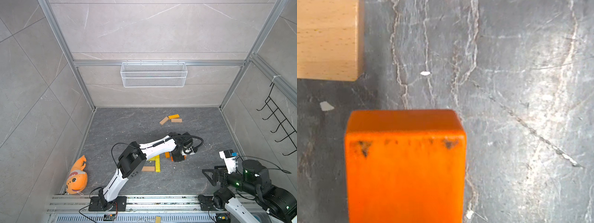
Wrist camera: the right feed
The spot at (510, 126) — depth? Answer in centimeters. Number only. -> 13.8
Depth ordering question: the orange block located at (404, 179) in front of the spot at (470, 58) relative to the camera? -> yes
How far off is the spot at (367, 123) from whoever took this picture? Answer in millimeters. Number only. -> 74
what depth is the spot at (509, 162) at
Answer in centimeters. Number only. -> 14.3
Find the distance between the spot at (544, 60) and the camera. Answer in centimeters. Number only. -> 13.1
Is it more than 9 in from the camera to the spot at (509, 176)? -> no
